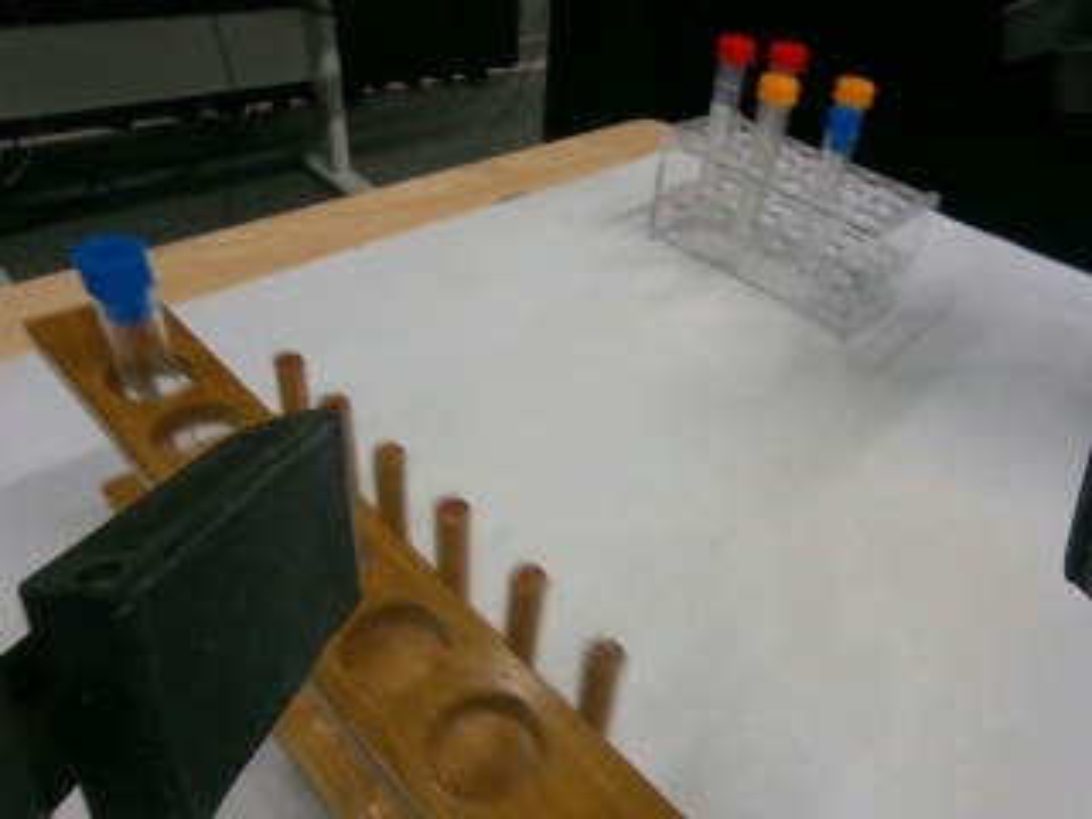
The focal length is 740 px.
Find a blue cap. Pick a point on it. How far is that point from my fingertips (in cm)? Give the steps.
Where the fingertips would meet: at (709, 453), depth ≈ 11.2 cm
Blue cap: at (110, 261), depth ≈ 18.9 cm
Forward = object depth - fingertip depth = 18.9 - 11.2 = 7.7 cm
Right of the fingertips ≈ -14.7 cm
Down from the fingertips ≈ -4.5 cm
Total distance = sqrt(forward^2 + right^2 + down^2) = sqrt(7.7^2 + (-14.7)^2 + (-4.5)^2) = 17.2 cm
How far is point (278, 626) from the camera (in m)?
0.073
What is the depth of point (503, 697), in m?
0.152
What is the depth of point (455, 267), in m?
0.440
